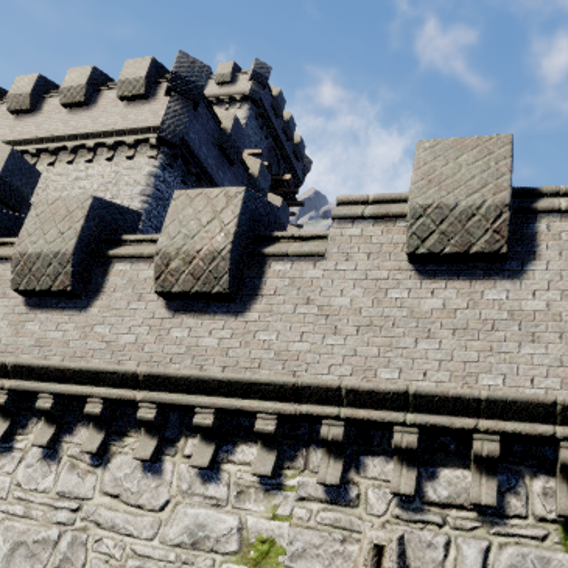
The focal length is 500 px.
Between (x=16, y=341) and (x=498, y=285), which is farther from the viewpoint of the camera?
(x=16, y=341)

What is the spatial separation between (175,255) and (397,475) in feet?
15.7

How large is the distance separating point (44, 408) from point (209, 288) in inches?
137

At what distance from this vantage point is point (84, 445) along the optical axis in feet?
26.3

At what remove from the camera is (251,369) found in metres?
7.28

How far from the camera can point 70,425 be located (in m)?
8.56

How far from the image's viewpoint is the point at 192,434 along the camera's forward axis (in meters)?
7.66

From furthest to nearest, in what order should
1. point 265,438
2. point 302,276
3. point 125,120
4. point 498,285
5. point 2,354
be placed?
1. point 125,120
2. point 2,354
3. point 302,276
4. point 265,438
5. point 498,285

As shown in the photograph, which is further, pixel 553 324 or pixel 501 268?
pixel 501 268

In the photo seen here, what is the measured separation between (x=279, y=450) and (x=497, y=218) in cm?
439

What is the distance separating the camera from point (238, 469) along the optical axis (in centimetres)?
711

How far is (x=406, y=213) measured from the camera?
7508 mm

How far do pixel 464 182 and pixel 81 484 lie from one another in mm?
7377

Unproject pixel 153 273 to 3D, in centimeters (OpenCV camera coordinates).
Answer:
(-218, -12, 888)

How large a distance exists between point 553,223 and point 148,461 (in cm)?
681

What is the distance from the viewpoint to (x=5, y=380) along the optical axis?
9024 mm

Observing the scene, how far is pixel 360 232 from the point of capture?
25.4ft

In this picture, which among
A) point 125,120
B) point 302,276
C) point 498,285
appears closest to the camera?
point 498,285

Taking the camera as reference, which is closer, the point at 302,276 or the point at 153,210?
the point at 302,276

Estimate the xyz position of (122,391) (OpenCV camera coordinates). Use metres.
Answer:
(-2.52, 1.73, 8.01)

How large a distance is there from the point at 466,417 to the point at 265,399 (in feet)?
9.25

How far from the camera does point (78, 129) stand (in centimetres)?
2302

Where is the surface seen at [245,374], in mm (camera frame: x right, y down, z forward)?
(-549, 1343, 7241)
